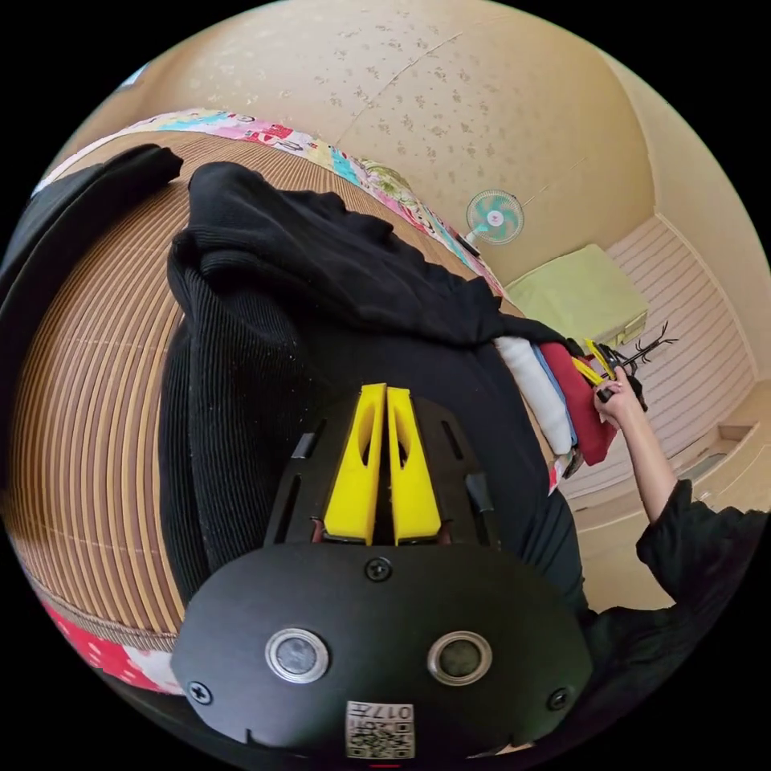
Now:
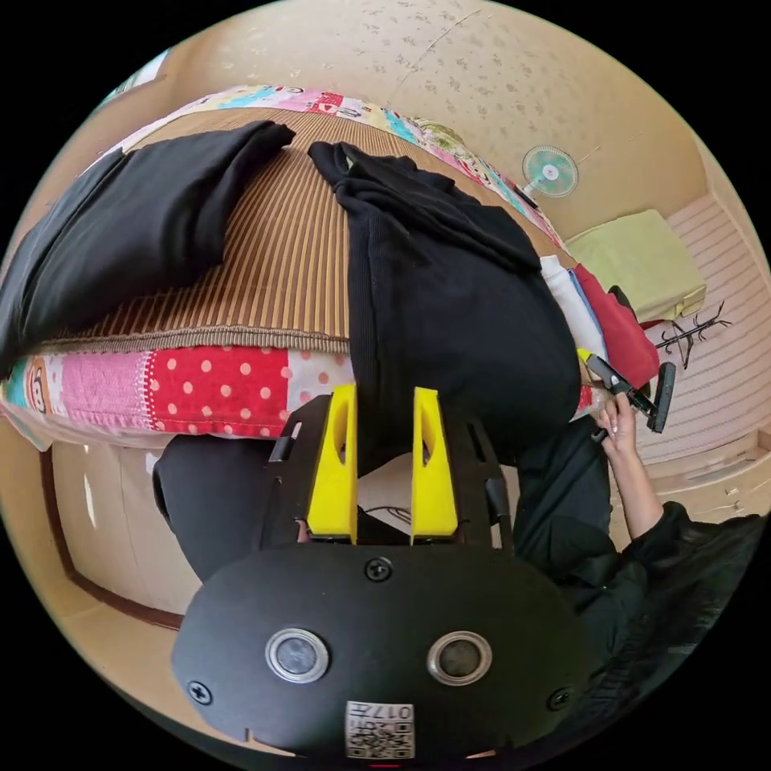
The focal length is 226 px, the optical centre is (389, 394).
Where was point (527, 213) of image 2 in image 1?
[470, 263]
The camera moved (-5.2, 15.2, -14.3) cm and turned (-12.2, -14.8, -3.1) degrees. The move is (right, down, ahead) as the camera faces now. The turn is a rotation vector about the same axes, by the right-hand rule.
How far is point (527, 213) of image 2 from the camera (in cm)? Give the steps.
Match in image 1: (470, 263)
Lens distortion: too large to triangulate
Estimated depth ≈ 101.4 cm
